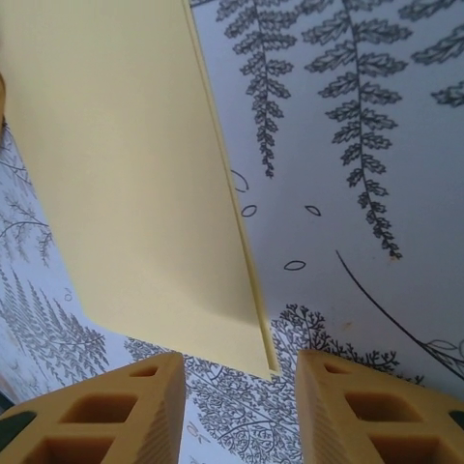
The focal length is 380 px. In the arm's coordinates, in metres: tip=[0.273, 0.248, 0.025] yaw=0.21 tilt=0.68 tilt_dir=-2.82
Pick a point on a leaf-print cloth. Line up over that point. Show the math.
Leaf-print cloth: at (383, 121)
Spot straight below the gripper: (266, 343)
Gap right in the picture ≈ 0.020 m
Gap up in the picture ≈ 0.061 m
Picture right, in the arm's axes = (cos(yaw), sin(yaw)) = (cos(0.21), sin(0.21)) = (0.978, 0.208)
Picture up, in the arm's axes = (-sin(yaw), cos(yaw)) = (-0.208, 0.978)
Move = gap right * picture right + gap up * picture up = 0.020 * (0.978, 0.208) + 0.061 * (-0.208, 0.978) = (0.007, 0.064) m
New position = tip + move = (0.273, 0.248) + (0.007, 0.064) = (0.280, 0.312) m
Distance to move = sqrt(0.007^2 + 0.064^2) = 0.064 m
Lined up before moving (within 0.02 m)? 0.064 >= 0.02, so no
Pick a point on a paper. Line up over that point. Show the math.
Paper: at (109, 113)
Spot straight below the gripper: (266, 343)
Gap right in the picture ≈ -0.050 m
Gap up in the picture ≈ 0.053 m
Picture right, in the arm's axes = (cos(yaw), sin(yaw)) = (cos(0.21), sin(0.21)) = (0.978, 0.208)
Picture up, in the arm's axes = (-sin(yaw), cos(yaw)) = (-0.208, 0.978)
Move = gap right * picture right + gap up * picture up = -0.050 * (0.978, 0.208) + 0.053 * (-0.208, 0.978) = (-0.060, 0.041) m
New position = tip + move = (0.273, 0.248) + (-0.060, 0.041) = (0.213, 0.289) m
Distance to move = sqrt((-0.060)^2 + 0.041^2) = 0.073 m
Lined up before moving (within 0.02 m)? 0.073 >= 0.02, so no
